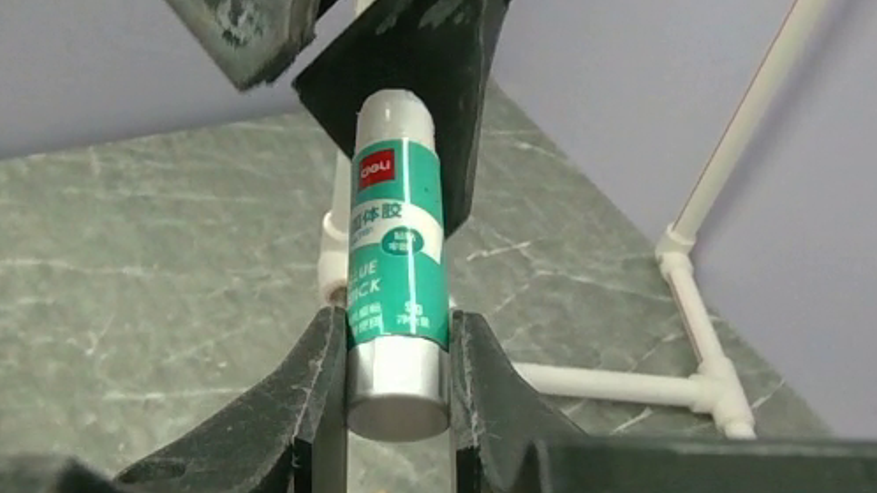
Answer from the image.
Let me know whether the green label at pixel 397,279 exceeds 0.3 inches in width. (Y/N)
Y

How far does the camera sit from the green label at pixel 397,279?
Somewhere near 14.0 centimetres.

